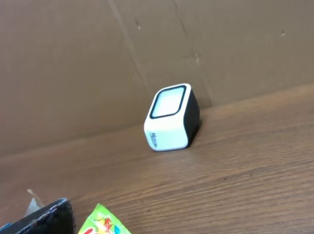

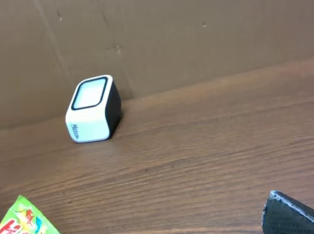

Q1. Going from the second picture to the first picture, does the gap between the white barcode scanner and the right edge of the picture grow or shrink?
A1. Shrink.

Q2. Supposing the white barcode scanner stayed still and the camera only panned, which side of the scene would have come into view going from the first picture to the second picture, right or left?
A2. Right.

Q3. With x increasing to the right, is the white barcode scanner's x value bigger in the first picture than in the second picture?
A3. Yes.

